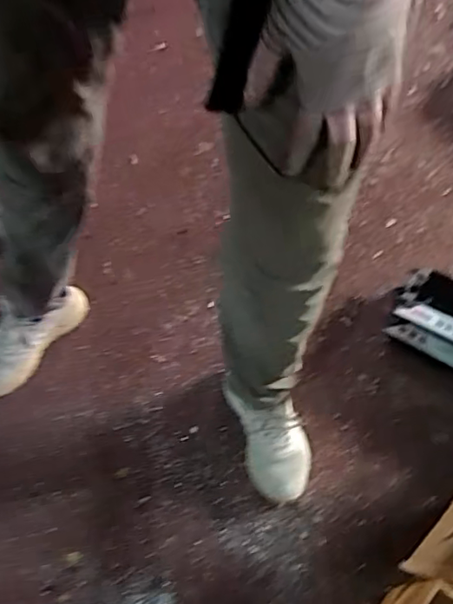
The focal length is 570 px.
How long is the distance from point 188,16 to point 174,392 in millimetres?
1028

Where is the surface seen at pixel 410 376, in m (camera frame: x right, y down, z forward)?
(0.360, 0.158, 1.175)

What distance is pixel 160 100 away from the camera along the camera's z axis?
1.592 meters

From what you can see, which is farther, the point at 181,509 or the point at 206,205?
the point at 206,205

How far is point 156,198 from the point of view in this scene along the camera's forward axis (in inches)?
56.87

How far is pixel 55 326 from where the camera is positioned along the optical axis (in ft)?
3.846

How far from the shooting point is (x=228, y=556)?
968 mm

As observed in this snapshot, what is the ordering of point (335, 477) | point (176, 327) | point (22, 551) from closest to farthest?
point (22, 551)
point (335, 477)
point (176, 327)

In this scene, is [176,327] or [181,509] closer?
[181,509]

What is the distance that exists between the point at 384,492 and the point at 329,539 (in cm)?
14.2

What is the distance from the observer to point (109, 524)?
3.216 feet

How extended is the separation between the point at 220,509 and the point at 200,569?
12.0 cm

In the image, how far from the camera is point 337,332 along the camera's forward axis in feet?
4.022

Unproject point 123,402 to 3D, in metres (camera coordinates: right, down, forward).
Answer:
(-0.208, 0.203, 1.121)

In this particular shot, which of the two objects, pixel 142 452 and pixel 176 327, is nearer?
pixel 142 452

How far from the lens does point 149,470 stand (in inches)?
41.26

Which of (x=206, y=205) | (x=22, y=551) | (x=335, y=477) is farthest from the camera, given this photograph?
(x=206, y=205)

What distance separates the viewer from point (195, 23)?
1.688 metres

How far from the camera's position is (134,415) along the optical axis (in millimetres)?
1110

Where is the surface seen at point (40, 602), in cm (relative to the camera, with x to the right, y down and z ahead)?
(-33.5, 53.6, 90.0)

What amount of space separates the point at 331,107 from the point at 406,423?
740 millimetres

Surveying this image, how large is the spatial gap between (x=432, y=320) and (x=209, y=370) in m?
0.430

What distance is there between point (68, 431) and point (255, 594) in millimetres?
478
